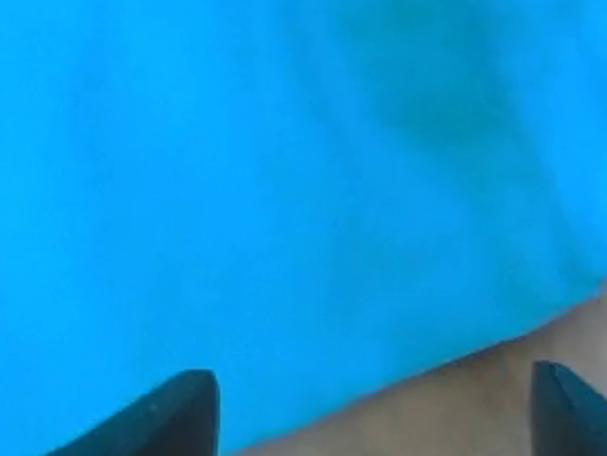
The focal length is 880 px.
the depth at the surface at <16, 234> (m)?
0.225 m

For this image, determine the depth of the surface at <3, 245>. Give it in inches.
9.0 in

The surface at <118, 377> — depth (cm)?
22.0 cm

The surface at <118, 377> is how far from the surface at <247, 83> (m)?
0.078 m

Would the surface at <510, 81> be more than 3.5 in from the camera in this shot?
yes

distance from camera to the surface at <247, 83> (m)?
0.209 m

